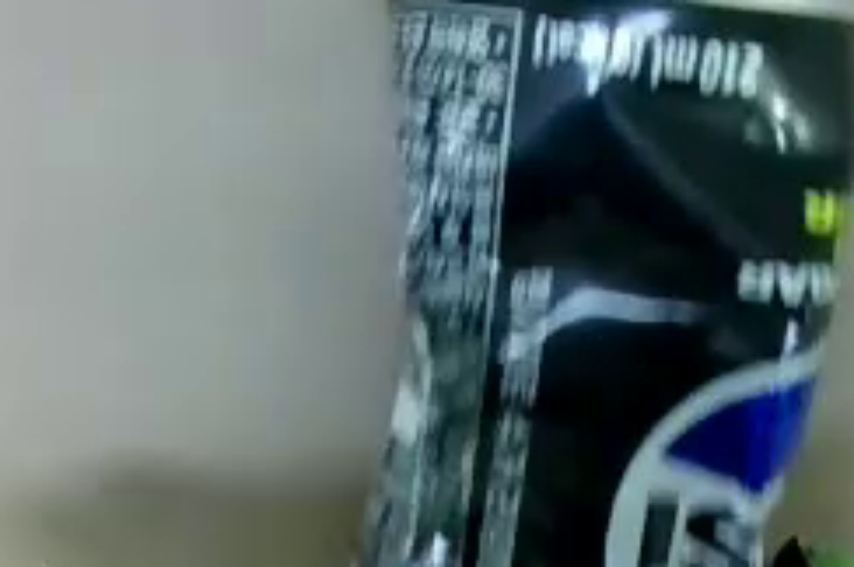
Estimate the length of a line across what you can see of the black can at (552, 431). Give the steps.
Physical size ≈ 4.1 cm
Opposite edges: (394, 415), (788, 456)
Size in the image = √((788 − 394)² + (456 − 415)²) = 396 px
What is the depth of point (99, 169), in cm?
16.8
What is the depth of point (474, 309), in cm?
12.3
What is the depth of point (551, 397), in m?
0.12
